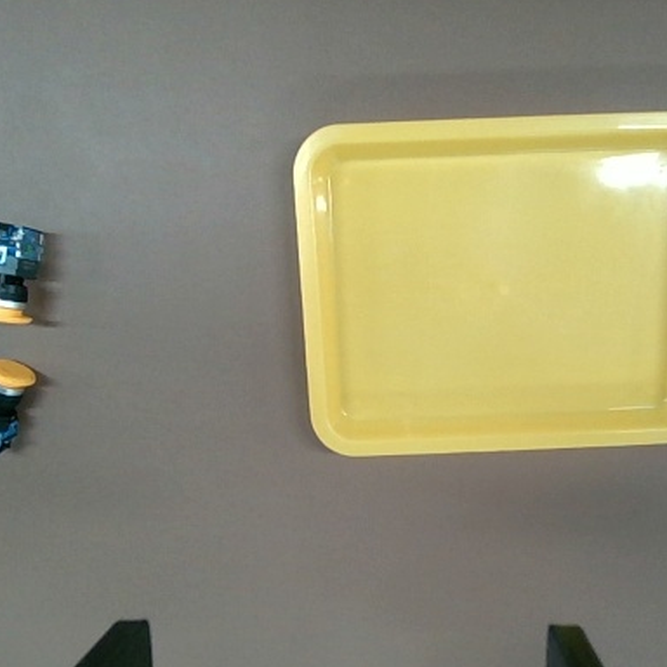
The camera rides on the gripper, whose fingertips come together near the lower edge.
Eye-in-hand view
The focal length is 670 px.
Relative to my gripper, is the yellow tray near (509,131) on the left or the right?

To line up with the yellow tray near (509,131), the gripper must shift right.

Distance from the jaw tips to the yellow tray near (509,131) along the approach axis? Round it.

Looking down the gripper's axis, the fingertips are behind the yellow tray near (509,131) by 0.38 metres.

